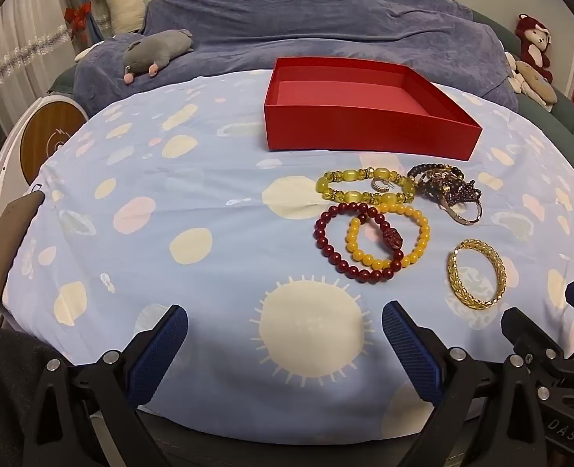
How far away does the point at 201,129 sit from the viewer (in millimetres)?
275

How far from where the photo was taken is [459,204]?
18.4cm

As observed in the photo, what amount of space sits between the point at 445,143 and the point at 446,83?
90.0cm

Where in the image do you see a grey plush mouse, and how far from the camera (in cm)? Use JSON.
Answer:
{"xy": [153, 53], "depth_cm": 72.1}

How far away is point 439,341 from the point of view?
7.3cm

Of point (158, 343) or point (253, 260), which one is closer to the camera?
point (158, 343)

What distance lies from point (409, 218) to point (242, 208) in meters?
0.133

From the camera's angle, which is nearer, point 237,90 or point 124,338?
point 124,338

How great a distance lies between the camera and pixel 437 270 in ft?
0.482

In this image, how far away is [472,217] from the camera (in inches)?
6.84

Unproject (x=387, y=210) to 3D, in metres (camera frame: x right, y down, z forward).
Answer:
(0.080, -0.018, 0.179)

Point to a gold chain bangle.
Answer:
(476, 301)

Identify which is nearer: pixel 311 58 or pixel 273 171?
pixel 273 171

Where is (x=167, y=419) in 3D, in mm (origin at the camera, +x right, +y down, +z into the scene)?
(-69, 108, 97)

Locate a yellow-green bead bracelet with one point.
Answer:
[365, 174]

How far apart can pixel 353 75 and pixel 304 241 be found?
0.361m

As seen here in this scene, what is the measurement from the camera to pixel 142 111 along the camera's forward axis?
36.5 centimetres

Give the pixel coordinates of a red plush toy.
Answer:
[533,45]

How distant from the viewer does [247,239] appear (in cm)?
17.0

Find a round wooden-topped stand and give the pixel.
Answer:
[46,135]

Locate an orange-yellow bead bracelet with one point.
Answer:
(420, 238)

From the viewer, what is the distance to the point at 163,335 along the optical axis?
8.6 cm

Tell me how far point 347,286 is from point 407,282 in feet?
0.138
